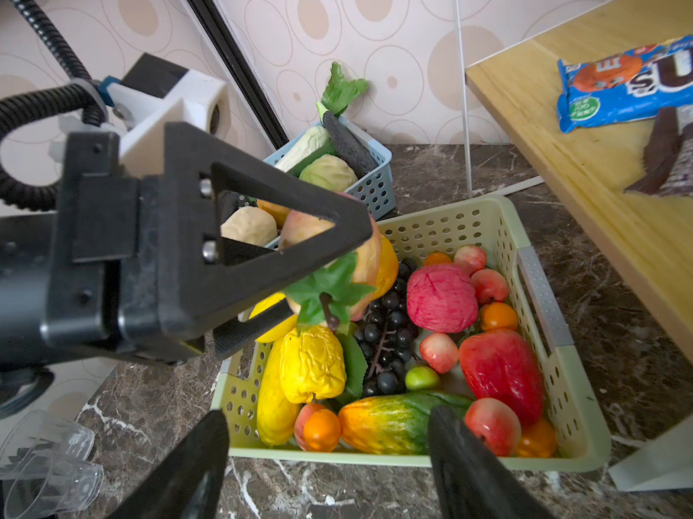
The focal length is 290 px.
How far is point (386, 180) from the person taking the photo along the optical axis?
0.404 metres

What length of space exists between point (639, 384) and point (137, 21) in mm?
771

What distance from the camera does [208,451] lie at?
7.7 cm

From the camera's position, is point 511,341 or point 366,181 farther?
point 366,181

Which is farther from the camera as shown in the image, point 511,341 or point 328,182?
point 328,182

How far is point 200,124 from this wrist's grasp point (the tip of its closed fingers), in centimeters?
14.3

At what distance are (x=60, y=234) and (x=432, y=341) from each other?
271 millimetres

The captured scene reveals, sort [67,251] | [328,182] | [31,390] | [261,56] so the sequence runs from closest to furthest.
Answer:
[67,251] → [31,390] → [328,182] → [261,56]

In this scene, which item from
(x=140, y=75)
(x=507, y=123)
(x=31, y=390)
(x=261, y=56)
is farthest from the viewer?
(x=261, y=56)

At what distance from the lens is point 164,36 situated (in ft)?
1.617

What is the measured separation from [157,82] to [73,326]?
125 millimetres

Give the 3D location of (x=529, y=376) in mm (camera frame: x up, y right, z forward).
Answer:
(-82, 135, 225)

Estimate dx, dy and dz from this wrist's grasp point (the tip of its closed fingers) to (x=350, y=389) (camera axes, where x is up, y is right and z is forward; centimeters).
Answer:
(-6.9, 1.0, 19.0)

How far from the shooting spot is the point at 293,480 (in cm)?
28.7

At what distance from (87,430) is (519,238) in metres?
0.610

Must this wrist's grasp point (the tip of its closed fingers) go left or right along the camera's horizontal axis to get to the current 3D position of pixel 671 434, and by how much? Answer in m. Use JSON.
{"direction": "right", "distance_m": 0.152}

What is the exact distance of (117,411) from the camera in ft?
1.378

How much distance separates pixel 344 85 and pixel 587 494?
52.8 centimetres

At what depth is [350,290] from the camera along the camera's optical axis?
0.414 ft

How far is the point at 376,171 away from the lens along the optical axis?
382 mm

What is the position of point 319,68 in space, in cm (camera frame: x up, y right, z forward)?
(32.4, -4.9, 52.0)

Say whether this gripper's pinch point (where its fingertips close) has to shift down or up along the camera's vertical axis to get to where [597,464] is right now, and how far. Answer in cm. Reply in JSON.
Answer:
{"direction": "down", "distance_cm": 5.3}

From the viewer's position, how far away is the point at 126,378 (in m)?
0.452

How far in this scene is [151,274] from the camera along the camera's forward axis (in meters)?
0.077

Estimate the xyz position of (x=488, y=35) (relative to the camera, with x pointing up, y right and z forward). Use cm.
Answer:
(26.2, 17.6, 37.1)

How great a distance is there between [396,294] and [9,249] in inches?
10.74

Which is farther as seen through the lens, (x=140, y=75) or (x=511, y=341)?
(x=511, y=341)
